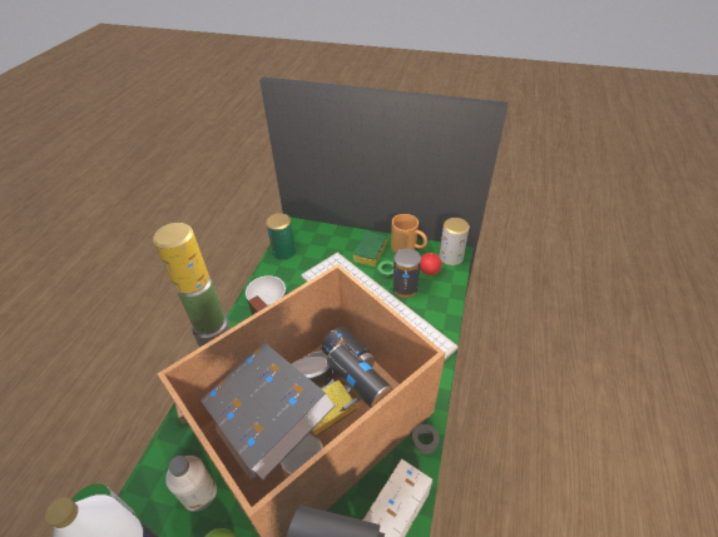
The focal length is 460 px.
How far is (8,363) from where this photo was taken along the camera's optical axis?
218.7 cm

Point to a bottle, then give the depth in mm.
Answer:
(191, 482), 779 mm

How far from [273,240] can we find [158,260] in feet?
5.54

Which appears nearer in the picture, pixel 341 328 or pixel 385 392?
pixel 385 392

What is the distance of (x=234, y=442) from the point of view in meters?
0.74

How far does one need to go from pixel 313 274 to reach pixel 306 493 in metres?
0.61

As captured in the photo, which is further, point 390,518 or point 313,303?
point 313,303

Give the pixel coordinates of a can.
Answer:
[181,257]

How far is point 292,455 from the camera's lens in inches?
35.09

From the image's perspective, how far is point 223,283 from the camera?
2522mm

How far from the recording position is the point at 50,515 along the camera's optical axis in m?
0.55

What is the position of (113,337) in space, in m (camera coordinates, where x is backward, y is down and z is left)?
(-2.282, 0.340, 1.213)

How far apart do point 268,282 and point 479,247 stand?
5.740ft

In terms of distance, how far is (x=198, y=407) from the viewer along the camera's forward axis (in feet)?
2.97

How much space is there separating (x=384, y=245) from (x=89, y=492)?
866 mm

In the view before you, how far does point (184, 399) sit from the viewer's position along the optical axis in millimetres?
866

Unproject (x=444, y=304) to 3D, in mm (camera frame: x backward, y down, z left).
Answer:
(-1171, 92, -217)

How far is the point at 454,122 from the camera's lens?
106.9 cm

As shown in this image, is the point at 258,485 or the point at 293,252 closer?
the point at 258,485
